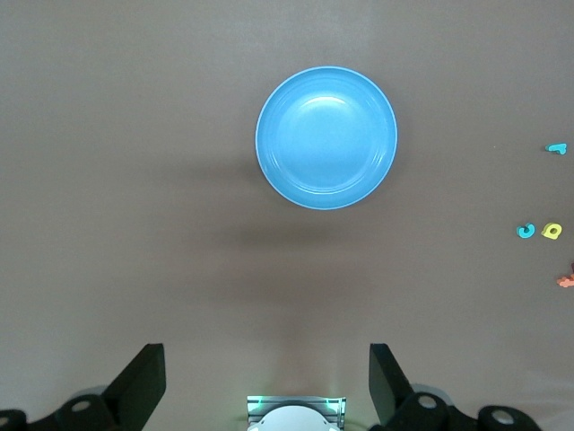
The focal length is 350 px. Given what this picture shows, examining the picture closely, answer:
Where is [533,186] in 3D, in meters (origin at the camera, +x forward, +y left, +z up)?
(0.532, -0.376, 0.051)

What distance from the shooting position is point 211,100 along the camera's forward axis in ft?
1.589

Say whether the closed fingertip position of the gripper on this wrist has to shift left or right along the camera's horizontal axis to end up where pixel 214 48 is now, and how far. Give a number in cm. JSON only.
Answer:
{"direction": "left", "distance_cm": 9.0}

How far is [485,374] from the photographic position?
65.8 cm

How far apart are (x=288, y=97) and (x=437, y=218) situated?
0.297 meters

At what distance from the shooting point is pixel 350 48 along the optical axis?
1.520 ft

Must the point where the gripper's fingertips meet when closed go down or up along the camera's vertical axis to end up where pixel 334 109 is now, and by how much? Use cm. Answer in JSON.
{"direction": "up", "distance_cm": 21.6}

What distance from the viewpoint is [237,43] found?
0.460m

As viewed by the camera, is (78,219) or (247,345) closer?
(78,219)

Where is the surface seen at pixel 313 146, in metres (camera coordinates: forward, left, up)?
(0.504, -0.034, 0.105)

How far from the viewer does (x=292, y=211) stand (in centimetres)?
54.2

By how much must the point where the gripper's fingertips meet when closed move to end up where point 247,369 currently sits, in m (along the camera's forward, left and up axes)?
(0.485, 0.068, -0.219)

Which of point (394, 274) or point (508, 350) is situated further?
point (508, 350)

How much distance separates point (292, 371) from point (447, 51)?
1.913 ft

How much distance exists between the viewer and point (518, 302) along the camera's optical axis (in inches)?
23.73

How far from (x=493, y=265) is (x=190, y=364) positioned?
0.564 meters

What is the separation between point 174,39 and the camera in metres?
0.457

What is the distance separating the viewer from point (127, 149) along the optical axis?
0.507m

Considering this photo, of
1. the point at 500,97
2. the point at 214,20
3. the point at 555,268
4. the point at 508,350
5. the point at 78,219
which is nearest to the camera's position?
the point at 214,20

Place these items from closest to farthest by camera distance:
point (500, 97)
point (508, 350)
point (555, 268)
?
1. point (500, 97)
2. point (555, 268)
3. point (508, 350)

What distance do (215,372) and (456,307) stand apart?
454 mm

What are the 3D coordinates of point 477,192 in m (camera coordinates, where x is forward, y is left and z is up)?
(0.535, -0.291, 0.041)

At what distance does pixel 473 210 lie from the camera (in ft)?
1.786

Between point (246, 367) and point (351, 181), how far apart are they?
15.60 inches

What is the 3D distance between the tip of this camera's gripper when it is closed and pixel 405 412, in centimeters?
7.8

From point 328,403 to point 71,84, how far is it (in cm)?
69.7

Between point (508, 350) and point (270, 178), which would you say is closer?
point (270, 178)
